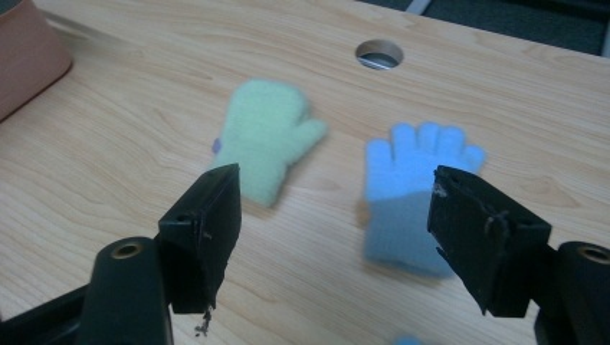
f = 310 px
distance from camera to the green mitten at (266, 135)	24.9 centimetres
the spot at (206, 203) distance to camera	7.4 centimetres
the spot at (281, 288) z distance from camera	20.4 centimetres
